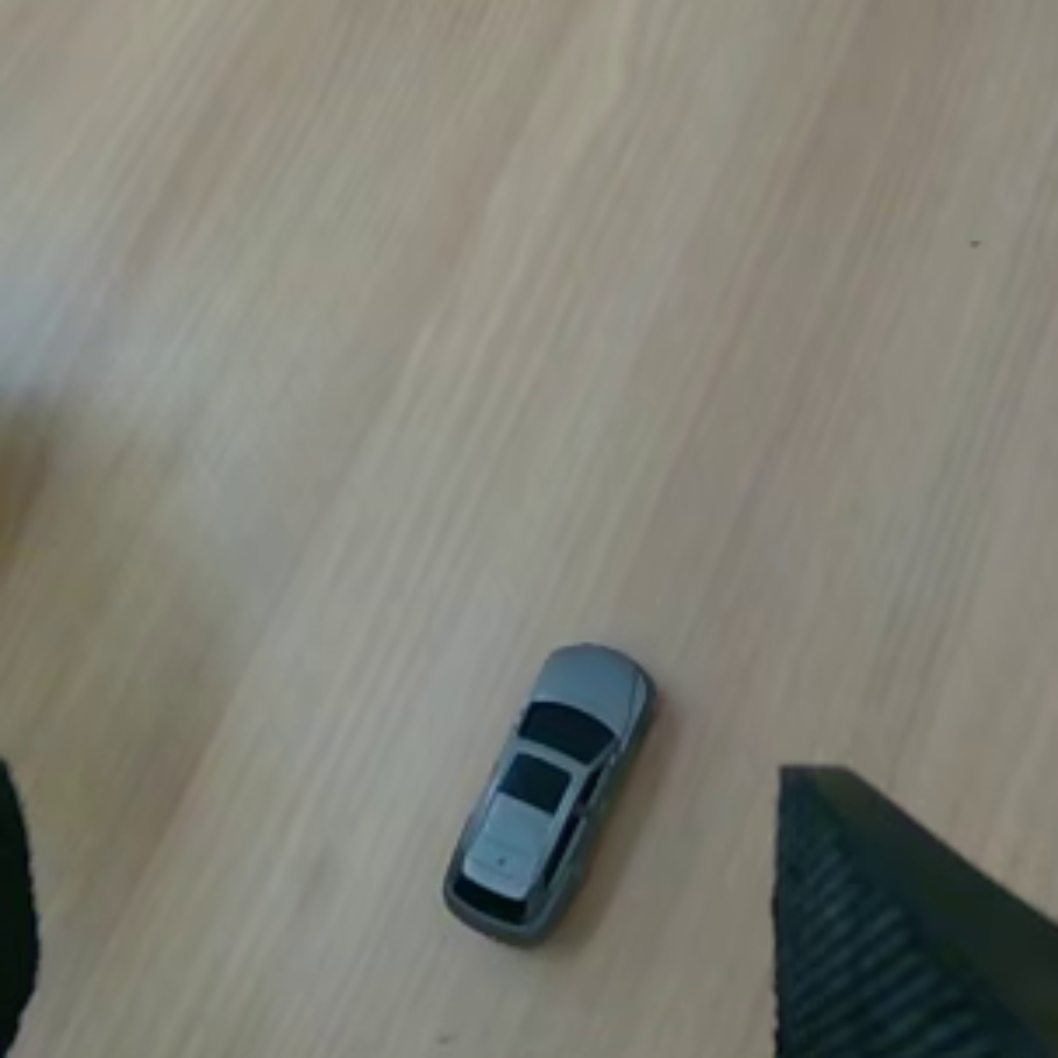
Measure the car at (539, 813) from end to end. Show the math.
True size ≈ 6.7 cm
Endpoints: (486, 933), (612, 650)
Size in pixels = √((612 - 486)² + (933 - 650)²) = 310 px
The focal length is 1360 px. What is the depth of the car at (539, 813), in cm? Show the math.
Depth = focal length · true size / size in pixels = 1360 · 6.7 / 310 = 29.4 cm
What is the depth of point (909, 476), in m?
0.33
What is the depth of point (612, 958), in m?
0.29
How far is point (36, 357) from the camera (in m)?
0.42
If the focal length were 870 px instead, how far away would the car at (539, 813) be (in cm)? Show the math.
Depth = focal length · true size / size in pixels = 870 · 6.7 / 310 = 18.8 cm
